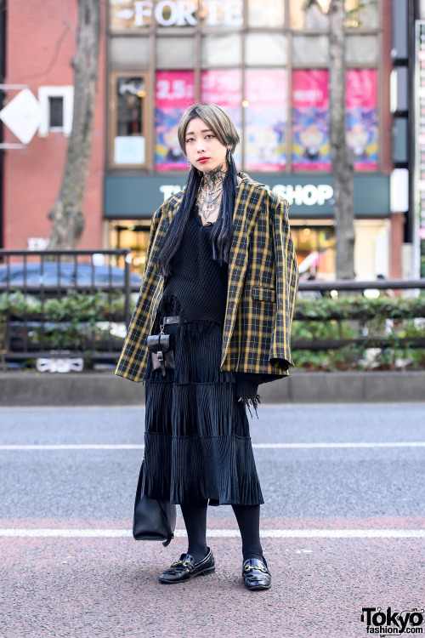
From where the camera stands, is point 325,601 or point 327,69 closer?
point 325,601

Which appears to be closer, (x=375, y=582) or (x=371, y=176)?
(x=375, y=582)

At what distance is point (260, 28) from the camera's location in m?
24.0

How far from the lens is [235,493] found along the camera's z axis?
3.51m

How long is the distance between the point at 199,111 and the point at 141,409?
6289mm

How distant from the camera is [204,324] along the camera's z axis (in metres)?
3.62

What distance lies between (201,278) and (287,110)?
21300 millimetres

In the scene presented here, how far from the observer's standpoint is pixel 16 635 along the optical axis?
9.99 ft

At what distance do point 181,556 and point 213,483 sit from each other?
0.38 meters

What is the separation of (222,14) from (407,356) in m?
16.0

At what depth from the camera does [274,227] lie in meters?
3.66

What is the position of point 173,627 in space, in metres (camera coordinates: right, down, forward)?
(-0.13, 1.03, 3.11)

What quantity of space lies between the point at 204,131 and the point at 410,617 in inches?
75.7

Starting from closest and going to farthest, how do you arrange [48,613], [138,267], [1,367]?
[48,613]
[1,367]
[138,267]

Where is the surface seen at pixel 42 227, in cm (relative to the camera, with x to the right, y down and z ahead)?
(-448, -241, 2461)

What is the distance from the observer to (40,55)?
24.5 meters

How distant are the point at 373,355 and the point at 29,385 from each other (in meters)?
3.85

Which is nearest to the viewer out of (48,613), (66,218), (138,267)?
(48,613)

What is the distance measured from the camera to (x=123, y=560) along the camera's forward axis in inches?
158

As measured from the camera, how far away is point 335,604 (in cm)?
333

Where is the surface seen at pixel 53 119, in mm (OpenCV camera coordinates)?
(-4180, -5255, 24562)

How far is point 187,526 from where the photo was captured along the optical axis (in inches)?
148

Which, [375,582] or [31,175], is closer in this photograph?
[375,582]
